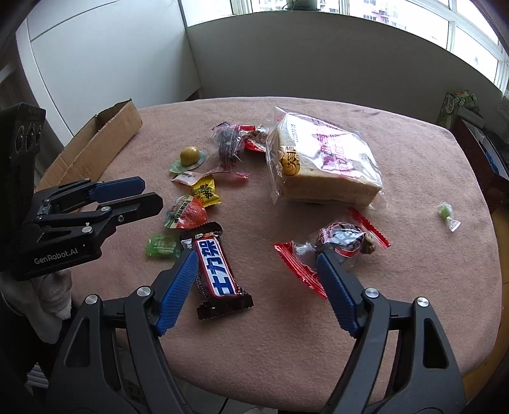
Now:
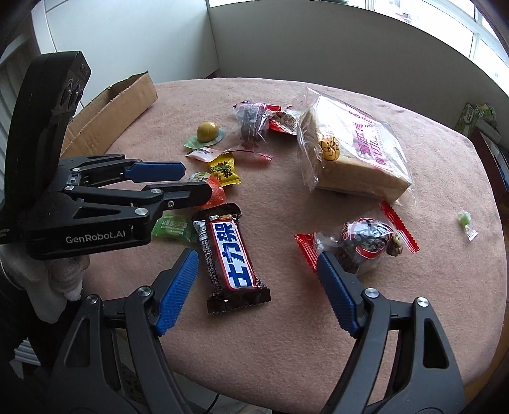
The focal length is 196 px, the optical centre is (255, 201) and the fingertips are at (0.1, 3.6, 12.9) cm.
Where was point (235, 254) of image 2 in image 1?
[218, 267]
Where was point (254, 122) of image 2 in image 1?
[229, 144]
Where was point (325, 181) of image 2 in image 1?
[290, 194]
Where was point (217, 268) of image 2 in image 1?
[203, 280]
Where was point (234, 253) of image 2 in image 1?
[217, 265]
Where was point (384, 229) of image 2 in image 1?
[357, 230]
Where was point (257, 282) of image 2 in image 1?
[239, 290]
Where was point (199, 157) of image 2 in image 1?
[183, 181]
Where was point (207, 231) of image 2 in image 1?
[193, 248]
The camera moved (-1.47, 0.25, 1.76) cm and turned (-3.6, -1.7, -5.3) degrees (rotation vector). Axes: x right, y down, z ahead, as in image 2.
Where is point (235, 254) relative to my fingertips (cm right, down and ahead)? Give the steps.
In image 1: (218, 267)
Lens distortion: too large to triangulate
Estimated depth: about 12.6 cm
Right of the camera: about -1.3 cm
Down from the camera: about 3.6 cm
Offset = (right, down, depth) - fingertips = (-1.3, 3.6, 12.6) - (0.1, 3.6, 12.9) = (-1.4, 0.0, -0.3) cm
Between the fingers? yes
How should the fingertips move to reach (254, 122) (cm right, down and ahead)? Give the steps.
In image 1: (229, 144)
Lens distortion: small
With the camera's turn undone = (229, 144) rotated by (3.6, 1.7, 5.3) degrees = (240, 129)
Disparity in x = 240 - 254 = -14 px
Pixels from centre = 240 - 255 = -15 px
Depth = (focal length * move right - pixels from centre * move ahead) / disparity = (196 * (-1.47) - (-15) * 1.76) / (-14) = (-288.12 - (-26.4)) / (-14) = -261.72 / (-14) = 18.7 cm
Right of the camera: about -0.1 cm
Down from the camera: about -7.9 cm
Offset = (right, down, depth) - fingertips = (-0.1, -7.9, 18.7) - (0.1, 3.6, 12.9) = (-0.2, -11.5, 5.8) cm
Between the fingers? no
